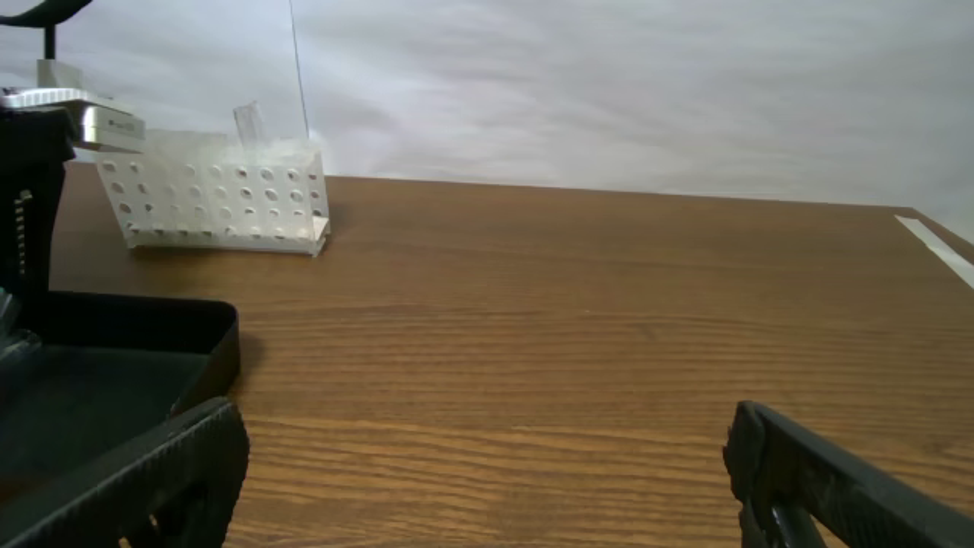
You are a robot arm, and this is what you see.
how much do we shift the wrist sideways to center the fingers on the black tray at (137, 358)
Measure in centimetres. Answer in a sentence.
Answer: Centering the tool tip on the black tray calls for a sideways translation of 24.1 cm to the left.
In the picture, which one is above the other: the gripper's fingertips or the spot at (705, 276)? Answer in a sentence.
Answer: In the picture, the spot at (705, 276) is above the gripper's fingertips.
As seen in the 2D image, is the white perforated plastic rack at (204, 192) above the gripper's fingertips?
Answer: Yes.
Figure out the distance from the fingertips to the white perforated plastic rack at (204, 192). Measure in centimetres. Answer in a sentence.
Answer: The white perforated plastic rack is located 43.0 cm from the end effector's fingertips.
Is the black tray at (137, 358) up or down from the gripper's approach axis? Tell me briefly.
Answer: You'd move down.
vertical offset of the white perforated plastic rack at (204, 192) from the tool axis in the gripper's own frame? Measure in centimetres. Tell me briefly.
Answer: Shift 6.6 cm down.
